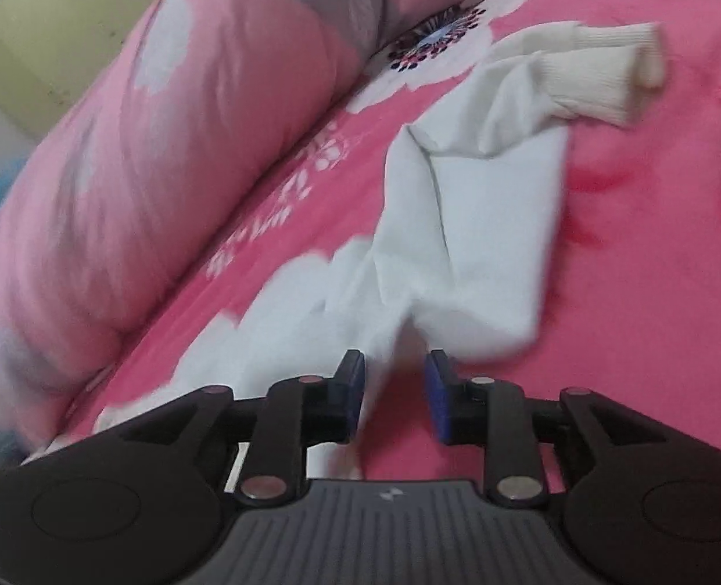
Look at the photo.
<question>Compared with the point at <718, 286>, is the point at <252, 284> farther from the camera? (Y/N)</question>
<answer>Y</answer>
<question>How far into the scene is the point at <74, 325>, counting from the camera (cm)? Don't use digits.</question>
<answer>forty-two centimetres</answer>
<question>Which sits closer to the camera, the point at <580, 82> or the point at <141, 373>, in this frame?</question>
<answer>the point at <580, 82></answer>
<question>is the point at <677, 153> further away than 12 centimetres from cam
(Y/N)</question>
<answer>Y</answer>
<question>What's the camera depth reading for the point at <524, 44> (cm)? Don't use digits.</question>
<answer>twenty-two centimetres</answer>
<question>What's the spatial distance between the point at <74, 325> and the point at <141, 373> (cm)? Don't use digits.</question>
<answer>ten centimetres</answer>
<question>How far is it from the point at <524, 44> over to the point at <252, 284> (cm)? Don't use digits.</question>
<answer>twenty-seven centimetres</answer>
